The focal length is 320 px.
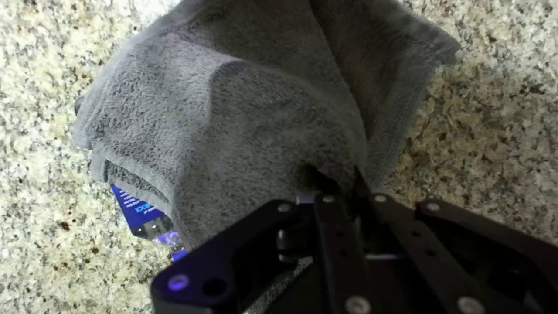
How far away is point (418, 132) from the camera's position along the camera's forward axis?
0.312 m

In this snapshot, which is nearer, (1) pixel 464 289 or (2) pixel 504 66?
(1) pixel 464 289

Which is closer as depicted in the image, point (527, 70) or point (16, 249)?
point (527, 70)

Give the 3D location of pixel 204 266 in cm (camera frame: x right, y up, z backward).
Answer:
(-2.2, -3.1, -9.0)

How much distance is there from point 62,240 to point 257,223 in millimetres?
332

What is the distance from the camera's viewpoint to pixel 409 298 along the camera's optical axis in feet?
0.269

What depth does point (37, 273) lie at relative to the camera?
1.146ft

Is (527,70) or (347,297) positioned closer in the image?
(347,297)

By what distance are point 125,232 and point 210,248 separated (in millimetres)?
285

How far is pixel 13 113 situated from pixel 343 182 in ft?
1.206

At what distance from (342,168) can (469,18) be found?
0.249 meters

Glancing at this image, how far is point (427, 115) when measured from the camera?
0.310 metres

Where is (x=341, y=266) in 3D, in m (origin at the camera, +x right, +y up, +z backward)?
(0.016, -0.028, -0.083)

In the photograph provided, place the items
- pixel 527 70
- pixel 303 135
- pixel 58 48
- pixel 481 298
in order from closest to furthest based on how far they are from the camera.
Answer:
pixel 481 298
pixel 303 135
pixel 527 70
pixel 58 48

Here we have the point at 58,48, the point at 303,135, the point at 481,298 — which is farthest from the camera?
the point at 58,48

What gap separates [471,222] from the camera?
0.112 m

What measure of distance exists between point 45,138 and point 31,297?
0.176 metres

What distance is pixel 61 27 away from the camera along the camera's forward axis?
328mm

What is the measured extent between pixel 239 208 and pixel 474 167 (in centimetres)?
25.7

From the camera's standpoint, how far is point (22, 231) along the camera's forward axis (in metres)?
0.347

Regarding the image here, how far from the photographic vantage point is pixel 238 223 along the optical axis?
0.367ft

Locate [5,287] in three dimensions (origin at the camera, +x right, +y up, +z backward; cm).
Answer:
(-30.5, -14.3, -35.3)

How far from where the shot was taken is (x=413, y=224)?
0.104 m
